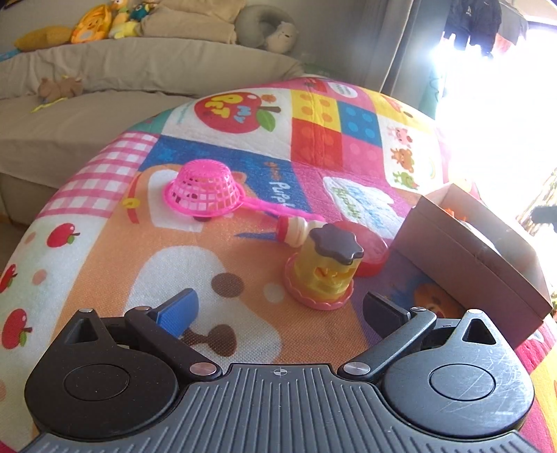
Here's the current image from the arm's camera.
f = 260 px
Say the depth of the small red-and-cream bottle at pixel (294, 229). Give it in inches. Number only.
8.2
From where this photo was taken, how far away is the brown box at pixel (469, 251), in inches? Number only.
7.8
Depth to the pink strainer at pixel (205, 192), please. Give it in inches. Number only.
9.1
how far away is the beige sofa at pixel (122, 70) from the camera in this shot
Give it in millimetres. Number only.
873
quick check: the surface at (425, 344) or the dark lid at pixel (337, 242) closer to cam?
surface at (425, 344)
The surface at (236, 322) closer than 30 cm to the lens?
Yes.
